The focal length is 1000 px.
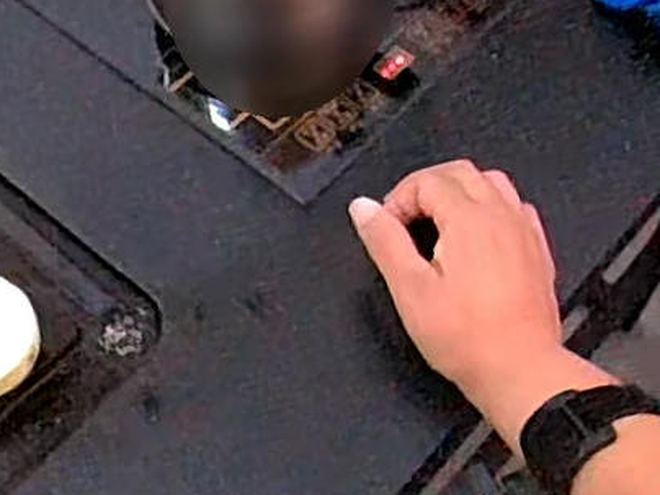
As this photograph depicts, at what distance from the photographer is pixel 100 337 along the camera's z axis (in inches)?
20.48

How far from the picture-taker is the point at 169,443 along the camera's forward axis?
1.612 ft

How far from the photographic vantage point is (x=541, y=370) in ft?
1.452

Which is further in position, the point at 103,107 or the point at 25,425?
the point at 103,107

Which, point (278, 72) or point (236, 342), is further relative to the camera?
point (278, 72)

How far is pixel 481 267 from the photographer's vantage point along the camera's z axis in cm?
45.9

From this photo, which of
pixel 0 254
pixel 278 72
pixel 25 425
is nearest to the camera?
pixel 25 425

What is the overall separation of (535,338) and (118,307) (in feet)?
0.719

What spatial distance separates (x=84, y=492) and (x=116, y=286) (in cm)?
11.6

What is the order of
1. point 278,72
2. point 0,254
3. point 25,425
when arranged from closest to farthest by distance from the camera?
point 25,425 < point 0,254 < point 278,72

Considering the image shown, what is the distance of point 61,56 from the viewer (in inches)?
24.59

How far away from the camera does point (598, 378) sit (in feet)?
1.438

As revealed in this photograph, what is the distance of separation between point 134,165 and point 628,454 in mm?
328

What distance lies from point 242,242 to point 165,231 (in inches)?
1.75

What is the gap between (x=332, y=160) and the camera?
0.572m

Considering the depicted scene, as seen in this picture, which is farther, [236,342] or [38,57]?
[38,57]

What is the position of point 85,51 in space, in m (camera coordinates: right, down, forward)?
(-0.152, -0.122, 0.628)

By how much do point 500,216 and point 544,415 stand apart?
0.108 meters

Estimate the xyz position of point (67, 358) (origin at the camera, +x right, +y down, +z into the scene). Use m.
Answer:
(-0.136, 0.058, 0.513)

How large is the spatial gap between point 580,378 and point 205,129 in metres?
0.270

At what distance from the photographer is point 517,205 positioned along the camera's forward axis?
0.511 meters

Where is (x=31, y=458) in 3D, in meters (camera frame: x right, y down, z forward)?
(-0.146, 0.103, 0.482)

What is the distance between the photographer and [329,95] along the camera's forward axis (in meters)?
0.594
